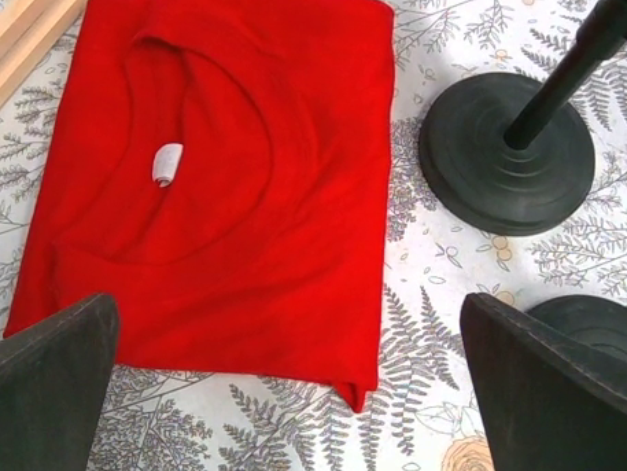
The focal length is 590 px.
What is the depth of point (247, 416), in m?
0.31
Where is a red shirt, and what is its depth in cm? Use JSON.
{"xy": [236, 66], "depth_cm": 35.5}
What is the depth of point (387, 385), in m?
0.32
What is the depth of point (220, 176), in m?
0.34
